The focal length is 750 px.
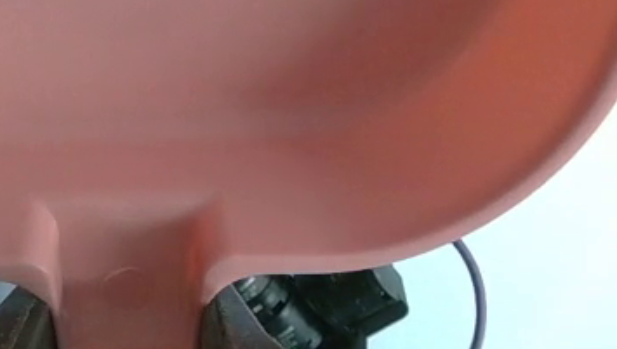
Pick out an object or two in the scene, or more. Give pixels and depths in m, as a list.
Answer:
- dustpan (129, 16): 0.131 m

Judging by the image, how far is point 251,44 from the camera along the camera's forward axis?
0.453ft

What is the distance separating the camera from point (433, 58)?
145 millimetres

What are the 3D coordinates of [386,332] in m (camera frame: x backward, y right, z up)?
(-1.043, 0.101, -0.214)

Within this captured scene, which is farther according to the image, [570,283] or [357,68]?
[570,283]

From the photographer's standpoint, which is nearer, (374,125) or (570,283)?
(374,125)

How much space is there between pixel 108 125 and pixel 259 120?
0.029 meters

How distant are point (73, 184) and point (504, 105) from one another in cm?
7.5

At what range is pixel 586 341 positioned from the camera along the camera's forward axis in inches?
40.14

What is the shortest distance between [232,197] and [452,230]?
0.038 metres

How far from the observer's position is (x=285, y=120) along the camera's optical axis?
14.7cm

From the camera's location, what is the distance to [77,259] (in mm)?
125

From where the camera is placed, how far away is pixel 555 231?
984 millimetres

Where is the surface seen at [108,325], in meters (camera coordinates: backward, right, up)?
(-0.127, -0.035, -0.026)

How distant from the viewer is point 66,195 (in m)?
0.127

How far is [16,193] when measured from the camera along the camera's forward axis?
12.6cm

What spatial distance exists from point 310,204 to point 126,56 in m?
0.043

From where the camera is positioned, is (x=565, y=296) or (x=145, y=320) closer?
(x=145, y=320)
